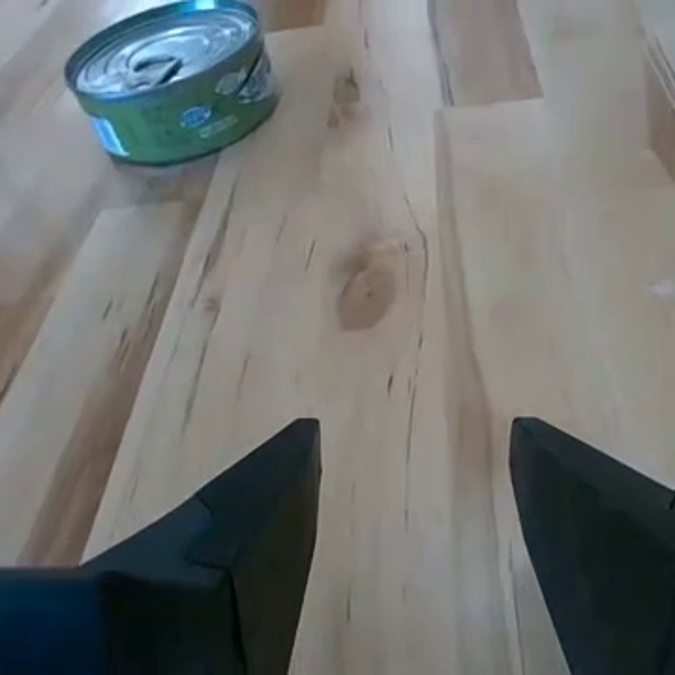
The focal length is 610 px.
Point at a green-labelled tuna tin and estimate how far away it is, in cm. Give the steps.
Location: (169, 75)
Edges: (83, 108), (267, 56)
Size in pixels = sqrt((267 - 83)^2 + (108 - 56)^2) = 191 px
True size: about 7.7 cm
Depth = focal length * true size / size in pixels = 610 * 7.7 / 191 = 24.6 cm
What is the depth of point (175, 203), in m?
0.234
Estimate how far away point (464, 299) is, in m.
0.177
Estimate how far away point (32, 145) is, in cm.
28.6
